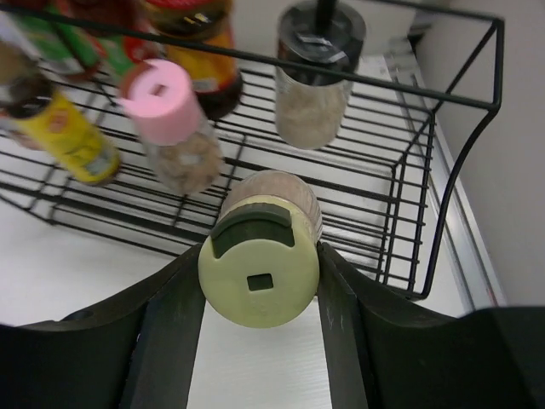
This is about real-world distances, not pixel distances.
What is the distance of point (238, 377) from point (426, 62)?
54.1 centimetres

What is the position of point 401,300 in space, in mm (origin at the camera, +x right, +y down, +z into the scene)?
(32, 23, 84)

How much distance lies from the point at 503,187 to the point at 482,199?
3.3cm

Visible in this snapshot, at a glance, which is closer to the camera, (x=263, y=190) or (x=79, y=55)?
(x=263, y=190)

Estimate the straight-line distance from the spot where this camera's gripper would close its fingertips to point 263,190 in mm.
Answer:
29

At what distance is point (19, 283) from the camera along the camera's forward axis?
0.416 m

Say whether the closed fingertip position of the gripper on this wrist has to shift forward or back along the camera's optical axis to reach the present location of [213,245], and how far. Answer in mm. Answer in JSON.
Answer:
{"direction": "back", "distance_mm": 25}

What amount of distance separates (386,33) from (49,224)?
0.585 m

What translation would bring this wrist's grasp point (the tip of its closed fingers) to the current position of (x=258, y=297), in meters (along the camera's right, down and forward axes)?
(-0.001, 0.015, -0.023)

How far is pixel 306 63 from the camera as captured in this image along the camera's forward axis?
224mm

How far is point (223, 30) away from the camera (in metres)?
0.243

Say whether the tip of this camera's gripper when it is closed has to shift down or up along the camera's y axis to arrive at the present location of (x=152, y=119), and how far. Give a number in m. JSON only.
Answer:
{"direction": "up", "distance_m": 0.074}

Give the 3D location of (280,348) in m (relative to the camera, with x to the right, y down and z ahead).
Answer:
(0.007, 0.164, 0.389)

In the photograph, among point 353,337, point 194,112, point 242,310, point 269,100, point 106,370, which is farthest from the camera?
point 269,100

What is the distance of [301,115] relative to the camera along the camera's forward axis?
277mm

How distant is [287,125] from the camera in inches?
11.66

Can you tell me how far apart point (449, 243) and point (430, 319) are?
1.405 ft

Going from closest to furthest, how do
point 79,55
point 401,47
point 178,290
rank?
point 178,290, point 79,55, point 401,47

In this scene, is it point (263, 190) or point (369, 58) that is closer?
point (263, 190)

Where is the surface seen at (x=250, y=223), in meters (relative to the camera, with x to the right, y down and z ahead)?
(-0.009, 0.006, 0.123)

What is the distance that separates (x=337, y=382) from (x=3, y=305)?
0.465 meters

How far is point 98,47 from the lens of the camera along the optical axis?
0.889 ft

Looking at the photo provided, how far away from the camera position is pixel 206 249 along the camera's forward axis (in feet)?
0.409

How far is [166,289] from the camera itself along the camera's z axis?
94 millimetres

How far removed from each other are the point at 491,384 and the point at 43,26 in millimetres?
372

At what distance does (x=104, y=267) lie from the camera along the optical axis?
42.4cm

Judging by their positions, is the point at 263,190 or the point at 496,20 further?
the point at 496,20
